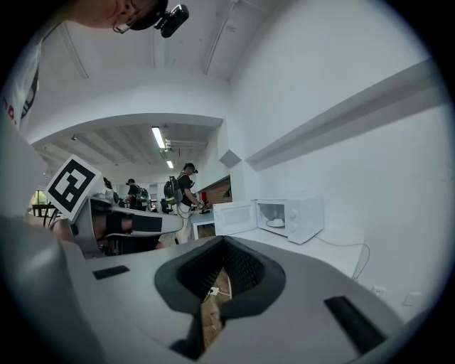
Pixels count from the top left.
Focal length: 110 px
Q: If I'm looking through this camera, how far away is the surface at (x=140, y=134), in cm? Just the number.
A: 282.9
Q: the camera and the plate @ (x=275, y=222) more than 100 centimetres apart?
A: no
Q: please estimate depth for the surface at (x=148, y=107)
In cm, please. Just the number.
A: 105.4
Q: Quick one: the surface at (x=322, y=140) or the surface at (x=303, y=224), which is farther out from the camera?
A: surface at (x=322, y=140)
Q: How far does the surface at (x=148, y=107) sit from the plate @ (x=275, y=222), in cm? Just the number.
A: 192.3
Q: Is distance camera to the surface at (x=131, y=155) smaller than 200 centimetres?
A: no
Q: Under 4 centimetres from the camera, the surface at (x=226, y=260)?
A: no
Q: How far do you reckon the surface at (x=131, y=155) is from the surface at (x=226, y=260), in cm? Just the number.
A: 609.8
